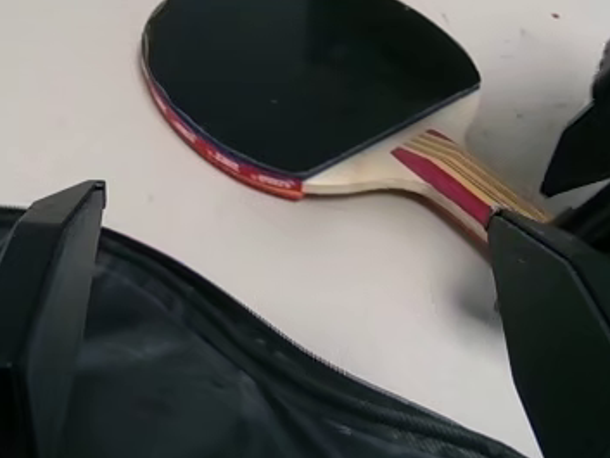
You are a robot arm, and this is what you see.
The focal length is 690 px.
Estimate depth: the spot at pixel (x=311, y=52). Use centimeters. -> That's 32.7 cm.
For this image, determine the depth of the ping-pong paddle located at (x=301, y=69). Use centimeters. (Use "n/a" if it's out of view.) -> It's 31.7 cm away.
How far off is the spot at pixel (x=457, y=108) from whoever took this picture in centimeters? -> Roughly 32.0 cm.
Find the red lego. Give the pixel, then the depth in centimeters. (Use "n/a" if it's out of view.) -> n/a
